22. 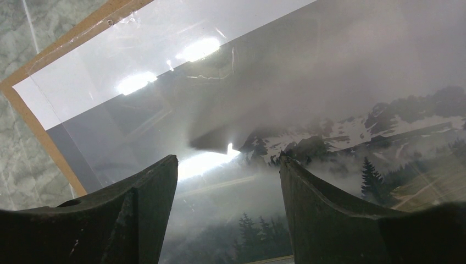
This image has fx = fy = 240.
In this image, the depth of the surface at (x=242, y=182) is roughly 16.5 cm.
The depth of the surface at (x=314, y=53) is 12.8 cm.
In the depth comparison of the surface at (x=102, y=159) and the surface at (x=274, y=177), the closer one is the surface at (x=274, y=177).
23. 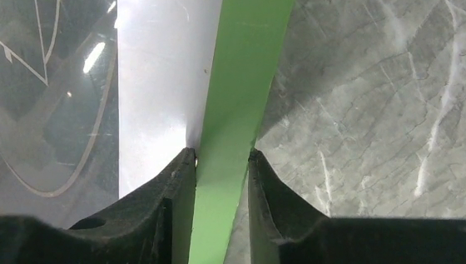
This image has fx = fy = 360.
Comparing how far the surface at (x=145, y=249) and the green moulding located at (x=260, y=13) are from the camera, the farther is the green moulding located at (x=260, y=13).
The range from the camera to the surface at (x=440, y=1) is 12.0 cm.
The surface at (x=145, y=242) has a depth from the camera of 6.7 cm.
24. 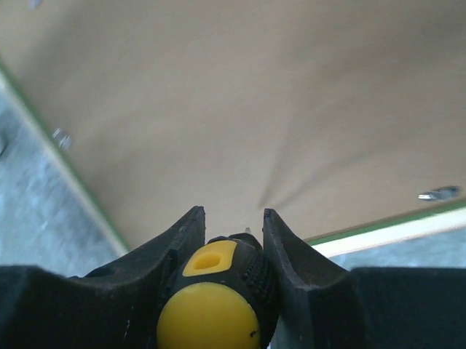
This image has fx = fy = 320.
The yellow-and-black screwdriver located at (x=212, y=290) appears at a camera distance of 7.7 cm.
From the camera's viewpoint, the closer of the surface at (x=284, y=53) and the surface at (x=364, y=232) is the surface at (x=284, y=53).
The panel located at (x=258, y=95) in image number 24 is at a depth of 23.5 cm.
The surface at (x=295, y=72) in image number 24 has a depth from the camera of 21.7 cm.
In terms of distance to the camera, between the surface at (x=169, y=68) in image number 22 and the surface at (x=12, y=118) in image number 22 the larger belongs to the surface at (x=12, y=118) in image number 22.
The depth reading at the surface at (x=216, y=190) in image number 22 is 17.2 cm.
